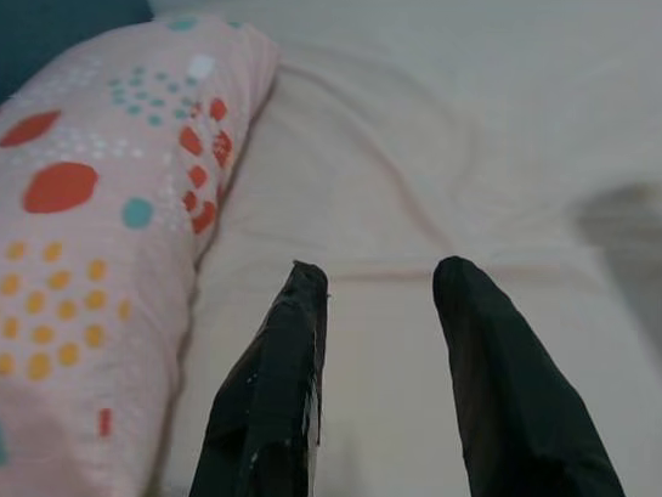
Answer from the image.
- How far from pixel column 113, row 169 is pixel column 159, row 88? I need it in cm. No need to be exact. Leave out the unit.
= 13
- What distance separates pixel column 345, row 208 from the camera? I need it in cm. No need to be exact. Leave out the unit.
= 53
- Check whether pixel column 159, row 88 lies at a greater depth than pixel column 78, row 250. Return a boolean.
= True
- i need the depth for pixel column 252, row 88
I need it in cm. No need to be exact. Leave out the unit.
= 62
